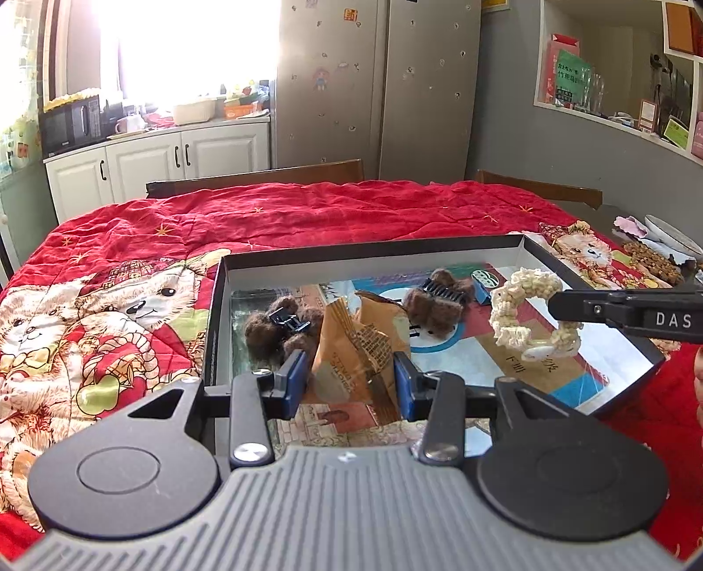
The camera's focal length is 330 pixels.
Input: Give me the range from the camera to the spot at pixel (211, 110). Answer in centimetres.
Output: 145.1 cm
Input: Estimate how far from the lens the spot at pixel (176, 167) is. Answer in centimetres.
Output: 142.5 cm
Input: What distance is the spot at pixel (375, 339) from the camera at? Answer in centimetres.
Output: 14.2 cm
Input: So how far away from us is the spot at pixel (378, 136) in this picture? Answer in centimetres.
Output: 128.4 cm
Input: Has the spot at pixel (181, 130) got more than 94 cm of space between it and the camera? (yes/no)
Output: yes
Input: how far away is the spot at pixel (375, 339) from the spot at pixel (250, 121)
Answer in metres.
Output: 1.591 m
